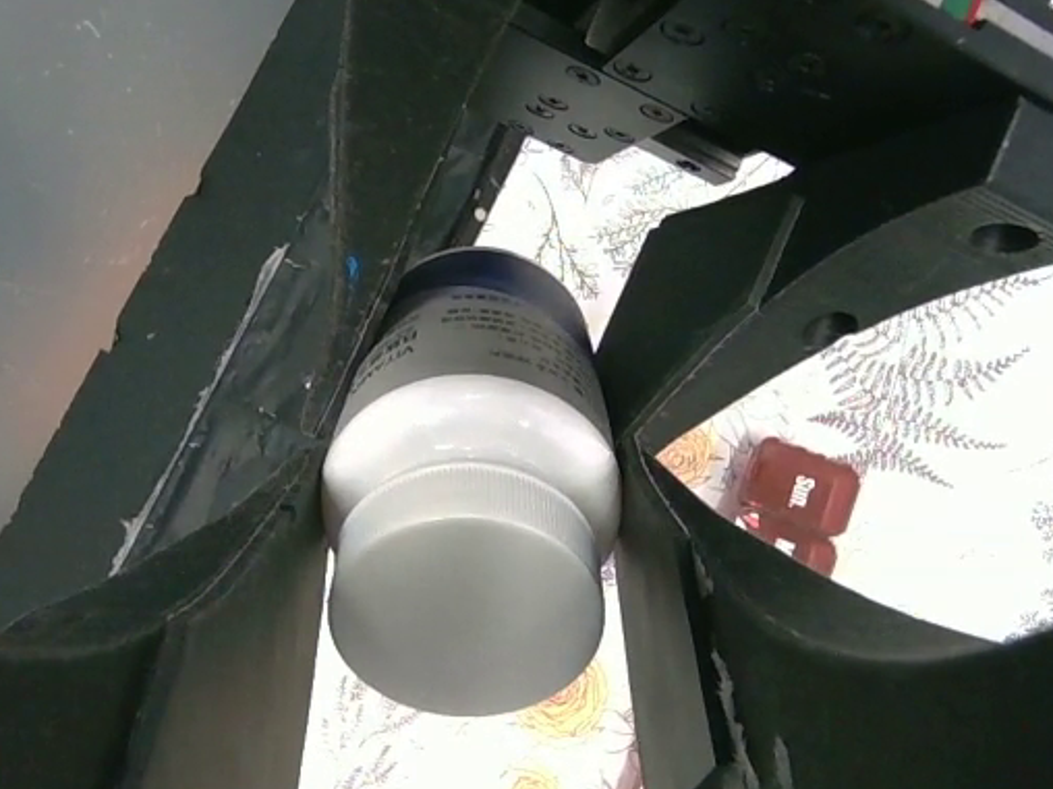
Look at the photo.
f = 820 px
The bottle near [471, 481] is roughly 0.047 metres across.
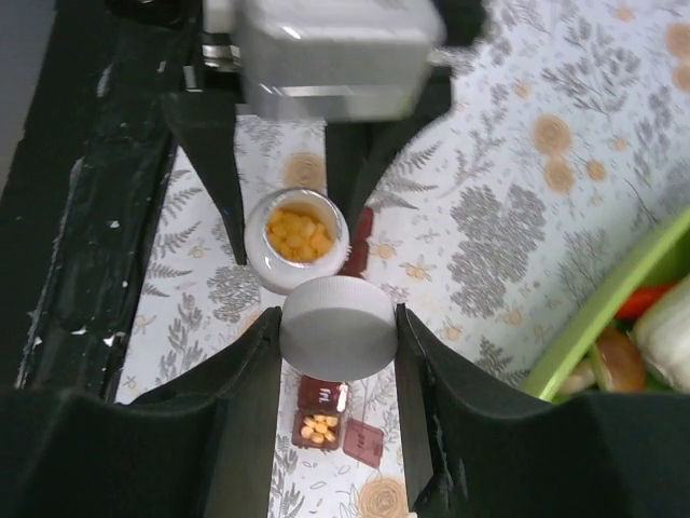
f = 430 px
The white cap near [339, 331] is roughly 0.035 metres across.
